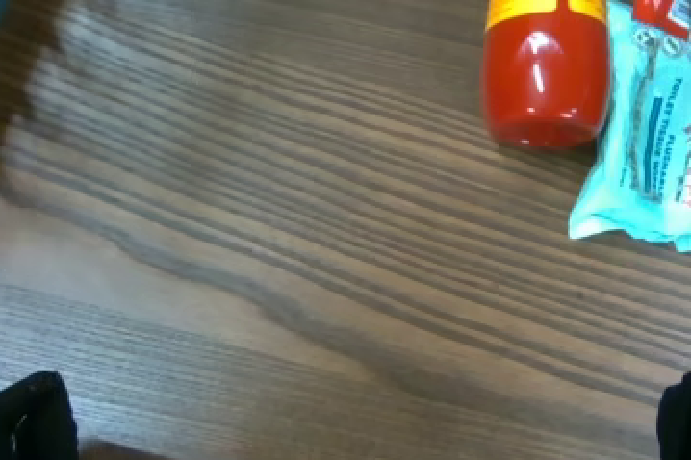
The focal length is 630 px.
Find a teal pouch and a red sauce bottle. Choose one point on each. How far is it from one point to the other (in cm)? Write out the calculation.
Teal pouch: pixel (647, 195), depth ≈ 30.9 cm
Red sauce bottle: pixel (549, 47), depth ≈ 28.3 cm
Difference across the image ≈ 8.8 cm
Depth difference = 30.9 − 28.3 = 2.6 cm
Total distance = √(difference across the image² + depth difference²) = √(8.8² + 2.6²) = 9.2 cm
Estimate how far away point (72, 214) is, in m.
0.328
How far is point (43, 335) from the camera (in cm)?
32.4
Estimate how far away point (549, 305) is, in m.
0.331
